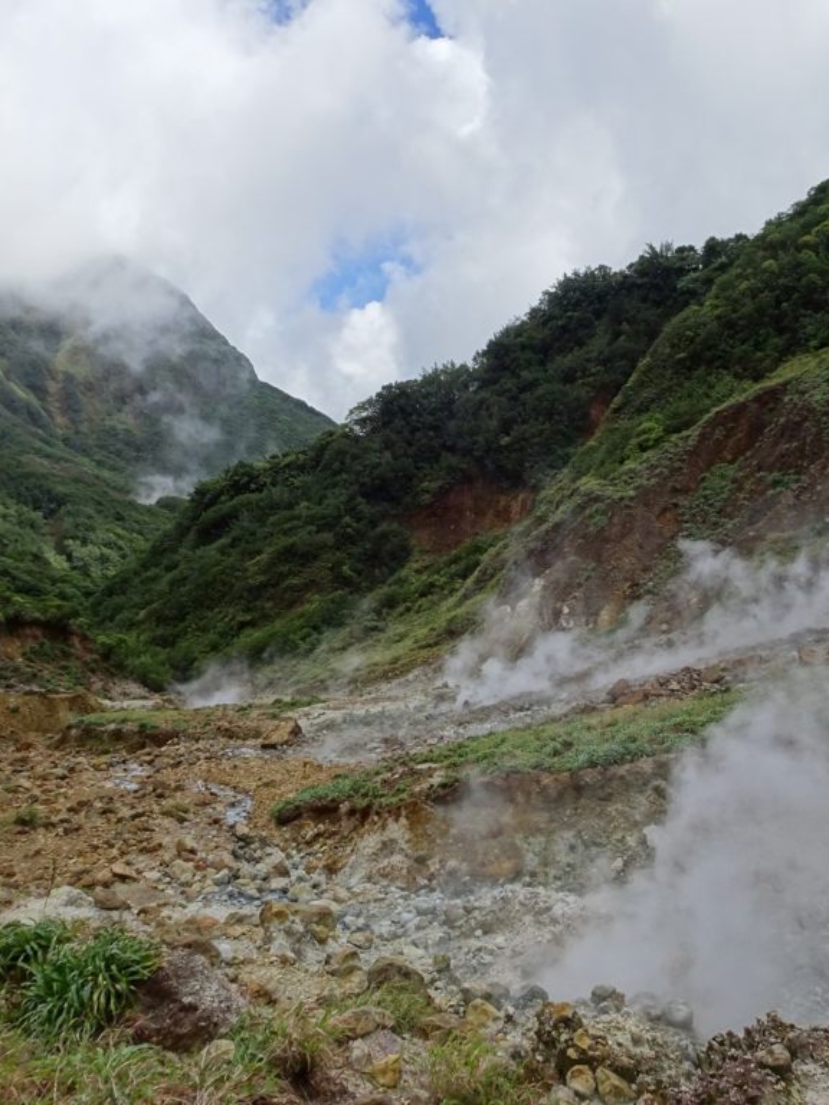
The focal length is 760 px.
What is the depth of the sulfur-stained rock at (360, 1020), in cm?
446.5
